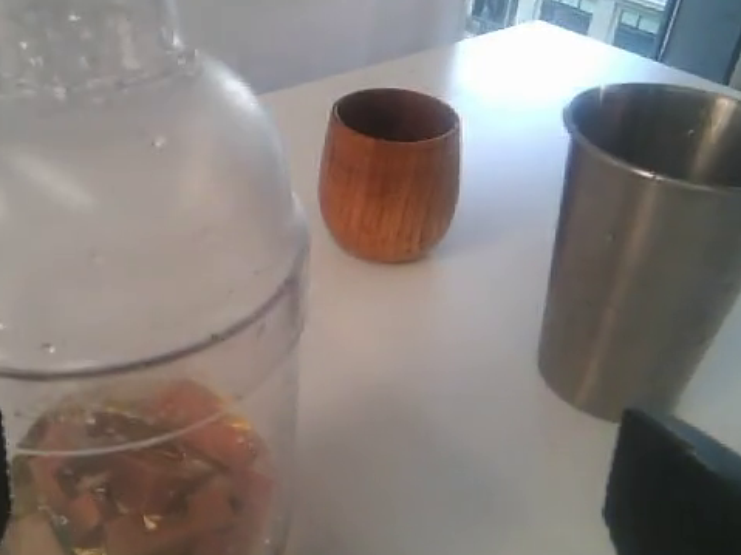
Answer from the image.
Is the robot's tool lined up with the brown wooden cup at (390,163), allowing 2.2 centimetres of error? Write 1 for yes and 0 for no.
0
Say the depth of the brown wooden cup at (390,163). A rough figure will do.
37 centimetres.
